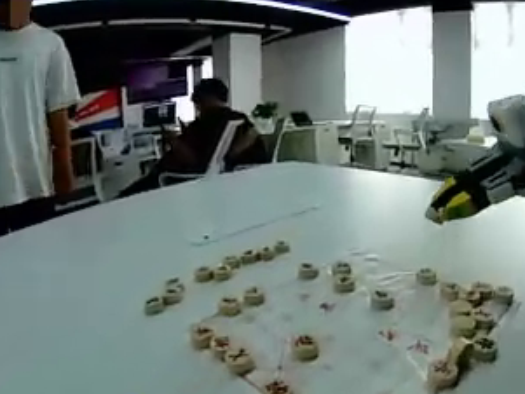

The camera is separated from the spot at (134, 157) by 3.0 metres.
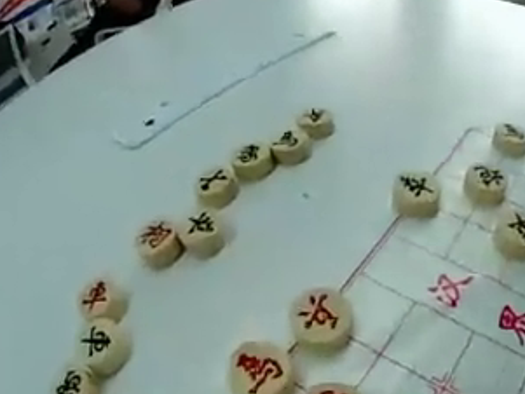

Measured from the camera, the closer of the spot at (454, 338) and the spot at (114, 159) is the spot at (454, 338).
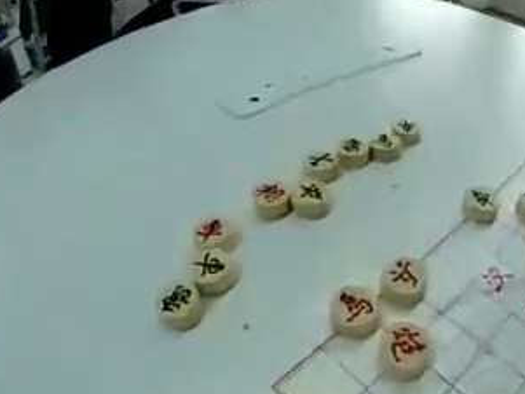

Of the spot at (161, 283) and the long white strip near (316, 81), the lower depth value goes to the spot at (161, 283).
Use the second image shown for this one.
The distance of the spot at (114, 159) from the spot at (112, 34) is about 1.6 metres.
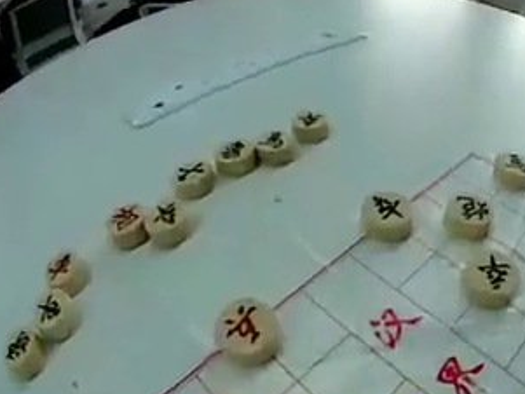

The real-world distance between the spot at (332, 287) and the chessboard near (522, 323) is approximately 0.1 metres.
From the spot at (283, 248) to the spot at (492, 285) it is 0.1 metres.
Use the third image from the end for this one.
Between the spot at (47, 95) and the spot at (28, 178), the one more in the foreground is the spot at (28, 178).
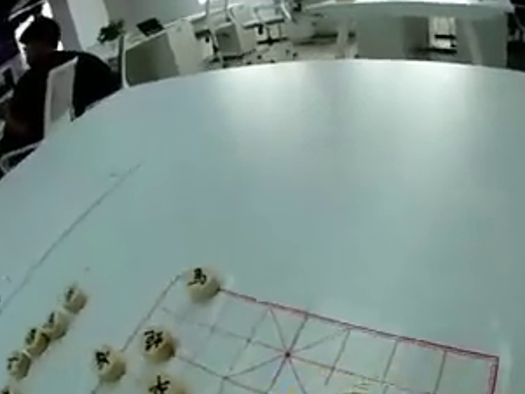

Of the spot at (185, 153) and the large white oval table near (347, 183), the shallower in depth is the large white oval table near (347, 183).
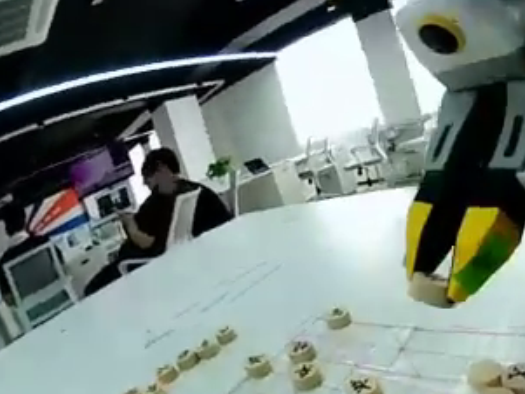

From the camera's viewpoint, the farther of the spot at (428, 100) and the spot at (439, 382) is the spot at (428, 100).
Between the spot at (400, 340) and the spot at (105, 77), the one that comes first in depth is the spot at (400, 340).
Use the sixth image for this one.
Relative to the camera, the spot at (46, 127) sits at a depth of 4.8 metres.
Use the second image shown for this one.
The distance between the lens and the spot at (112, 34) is 1.6 metres.
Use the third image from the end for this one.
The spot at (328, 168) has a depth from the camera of 0.2 metres.
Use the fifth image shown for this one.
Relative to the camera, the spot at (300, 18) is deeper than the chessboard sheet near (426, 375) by 3.8 metres.
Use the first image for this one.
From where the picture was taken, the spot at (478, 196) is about 0.4 metres away.
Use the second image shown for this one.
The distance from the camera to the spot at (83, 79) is 0.6 metres.
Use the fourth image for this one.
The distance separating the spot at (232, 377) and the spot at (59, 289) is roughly 0.1 metres.
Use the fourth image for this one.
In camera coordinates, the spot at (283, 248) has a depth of 0.2 metres.
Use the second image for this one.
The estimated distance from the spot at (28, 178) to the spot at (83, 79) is 0.3 metres.
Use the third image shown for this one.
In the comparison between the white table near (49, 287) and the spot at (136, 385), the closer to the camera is the spot at (136, 385).
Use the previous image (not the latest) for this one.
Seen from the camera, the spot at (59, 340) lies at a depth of 0.3 metres.
